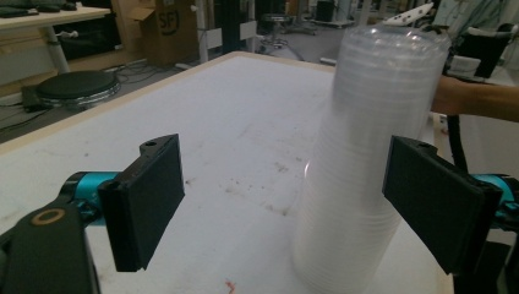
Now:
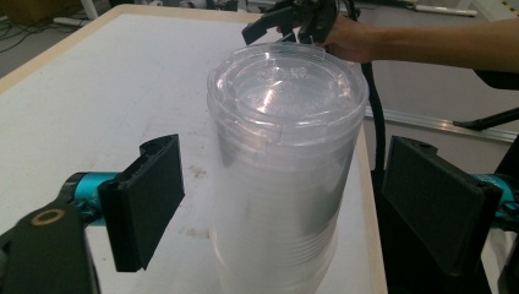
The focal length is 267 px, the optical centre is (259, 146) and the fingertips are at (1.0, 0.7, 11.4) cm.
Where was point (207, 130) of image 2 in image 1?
[294, 140]
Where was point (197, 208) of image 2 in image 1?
[277, 192]
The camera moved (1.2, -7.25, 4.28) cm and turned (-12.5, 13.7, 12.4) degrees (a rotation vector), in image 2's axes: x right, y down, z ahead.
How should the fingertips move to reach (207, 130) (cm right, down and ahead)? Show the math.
In image 1: (294, 140)
Lens distortion: small
With the camera's turn undone = (294, 140) rotated by (12.5, -13.7, -12.4) degrees = (222, 80)
Disparity in y = 80 - 130 = -50 px
Pixels from centre = 80 - 146 = -66 px
Depth = (focal length * move down - pixels from centre * move ahead) / disparity = (267 * (-7.25) - (-66) * 4.28) / (-50) = (-1935.75 - (-282.48)) / (-50) = -1653.27 / (-50) = 33.1 cm
Right of the camera = (x - centre x) * depth / focal length = (207 - 259) * 33.1 / 267 = -6.4 cm
Down from the camera = (y - centre y) * depth / focal length = (130 - 146) * 33.1 / 267 = -2.0 cm
Offset = (right, down, depth) - fingertips = (-6.4, -2.0, 33.1) - (1.0, 0.7, 11.4) = (-7.4, -2.7, 21.7) cm
Between the fingers? no
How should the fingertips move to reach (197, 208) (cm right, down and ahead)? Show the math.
In image 1: (277, 192)
Lens distortion: small
With the camera's turn undone = (277, 192) rotated by (12.5, -13.7, -12.4) degrees = (216, 136)
Disparity in y = 136 - 208 = -72 px
Pixels from centre = 136 - 146 = -10 px
Depth = (focal length * move down - pixels from centre * move ahead) / disparity = (267 * (-7.25) - (-10) * 4.28) / (-72) = (-1935.75 - (-42.8)) / (-72) = -1892.95 / (-72) = 26.3 cm
Right of the camera = (x - centre x) * depth / focal length = (197 - 259) * 26.3 / 267 = -6.1 cm
Down from the camera = (y - centre y) * depth / focal length = (208 - 146) * 26.3 / 267 = 6.1 cm
Offset = (right, down, depth) - fingertips = (-6.1, 6.1, 26.3) - (1.0, 0.7, 11.4) = (-7.1, 5.4, 14.9) cm
Between the fingers? no
